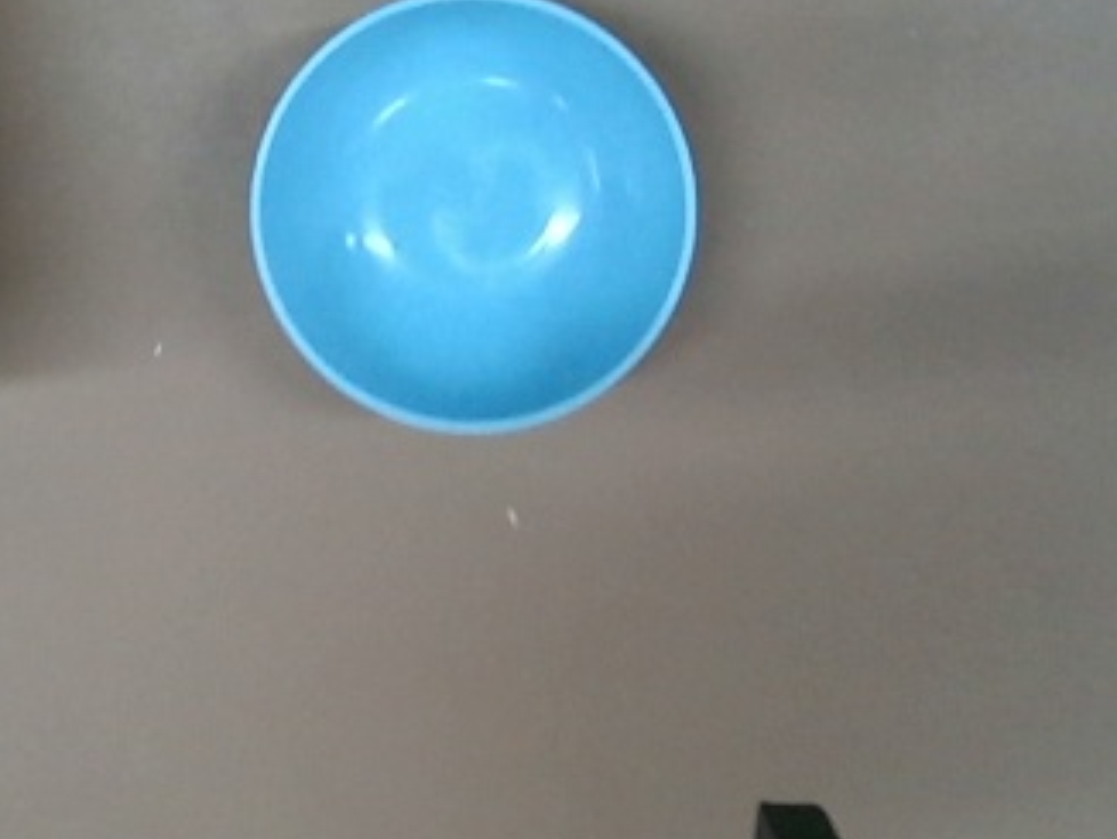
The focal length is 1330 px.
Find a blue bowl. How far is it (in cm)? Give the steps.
Location: (477, 169)
Edges: (251, 210), (693, 210)
Size in pixels = 693 - 251 = 442 px
Physical size: about 13.4 cm
Distance from the camera = focal length * physical size / size in pixels = 1330 * 13.4 / 442 = 40.3 cm
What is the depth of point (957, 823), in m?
0.507
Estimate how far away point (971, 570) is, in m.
0.479
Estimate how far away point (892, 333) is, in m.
0.458
